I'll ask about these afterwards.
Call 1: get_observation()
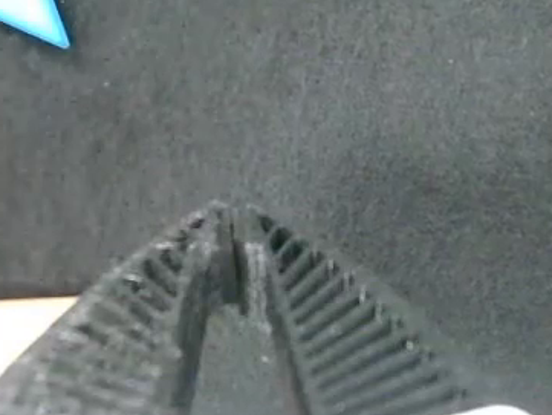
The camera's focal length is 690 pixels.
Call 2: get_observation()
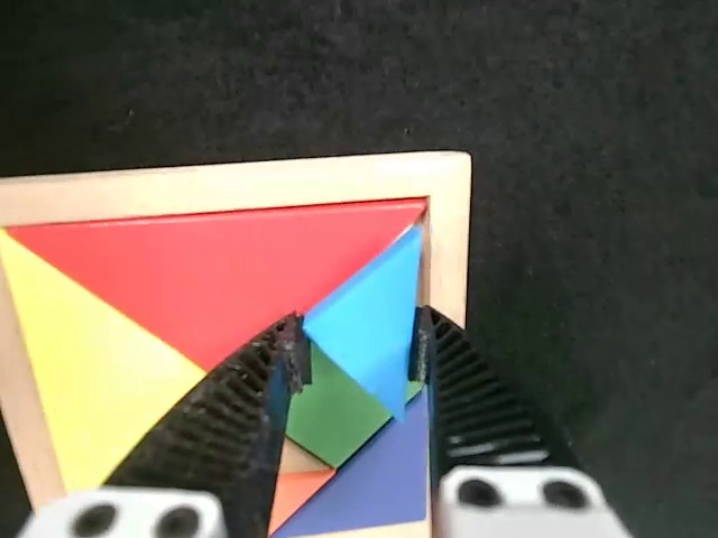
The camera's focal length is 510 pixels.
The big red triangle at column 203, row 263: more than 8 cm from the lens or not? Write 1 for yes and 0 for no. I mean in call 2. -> 1
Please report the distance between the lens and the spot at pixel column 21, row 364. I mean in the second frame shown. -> 13.2 cm
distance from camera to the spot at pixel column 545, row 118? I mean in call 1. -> 16.4 cm
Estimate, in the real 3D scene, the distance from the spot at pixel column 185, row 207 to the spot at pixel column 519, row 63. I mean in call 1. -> 8.6 cm
